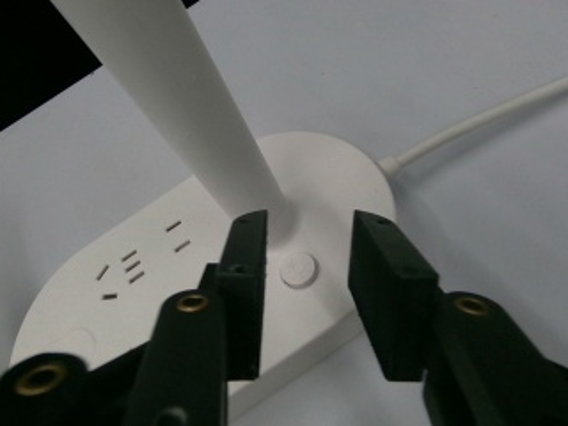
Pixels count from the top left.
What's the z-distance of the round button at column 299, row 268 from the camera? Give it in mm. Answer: approximately 146mm
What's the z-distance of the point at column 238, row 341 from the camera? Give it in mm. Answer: approximately 72mm
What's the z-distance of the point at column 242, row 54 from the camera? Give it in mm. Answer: approximately 283mm
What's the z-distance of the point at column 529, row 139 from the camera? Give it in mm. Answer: approximately 182mm
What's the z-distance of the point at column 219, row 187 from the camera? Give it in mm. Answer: approximately 123mm
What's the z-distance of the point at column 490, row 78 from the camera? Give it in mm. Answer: approximately 207mm
